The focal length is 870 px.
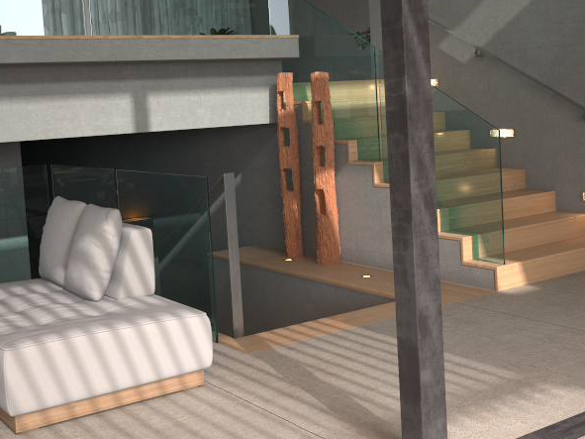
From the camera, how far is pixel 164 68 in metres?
7.30

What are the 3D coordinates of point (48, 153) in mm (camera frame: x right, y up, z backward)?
(-3791, 1037, -13681)

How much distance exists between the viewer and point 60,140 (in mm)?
13127

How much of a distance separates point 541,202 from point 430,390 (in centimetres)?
429

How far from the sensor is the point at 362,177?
715 cm

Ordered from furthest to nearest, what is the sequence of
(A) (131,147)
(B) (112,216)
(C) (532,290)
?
(A) (131,147) → (C) (532,290) → (B) (112,216)

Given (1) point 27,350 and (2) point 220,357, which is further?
(2) point 220,357

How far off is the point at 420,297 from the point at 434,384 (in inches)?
13.4

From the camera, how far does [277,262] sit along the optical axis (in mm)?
7674

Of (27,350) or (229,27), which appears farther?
(229,27)

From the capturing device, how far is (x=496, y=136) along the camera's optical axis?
5977mm

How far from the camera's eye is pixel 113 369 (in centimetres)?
409

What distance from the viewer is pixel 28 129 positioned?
265 inches

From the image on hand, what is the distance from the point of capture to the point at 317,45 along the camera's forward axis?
759 cm

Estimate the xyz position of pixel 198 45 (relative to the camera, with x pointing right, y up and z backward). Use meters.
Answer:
(-0.77, 1.43, -7.13)

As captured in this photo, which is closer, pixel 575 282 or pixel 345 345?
pixel 345 345

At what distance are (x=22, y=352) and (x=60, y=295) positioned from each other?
108cm

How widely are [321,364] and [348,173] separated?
2.89 m

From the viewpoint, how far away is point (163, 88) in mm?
7313

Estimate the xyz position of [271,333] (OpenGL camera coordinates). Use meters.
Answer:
(-0.12, -0.68, -5.33)

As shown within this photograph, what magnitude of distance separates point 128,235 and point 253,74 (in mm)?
3378

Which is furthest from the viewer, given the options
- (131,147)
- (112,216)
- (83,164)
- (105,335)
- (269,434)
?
(83,164)

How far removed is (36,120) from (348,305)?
9.11 feet
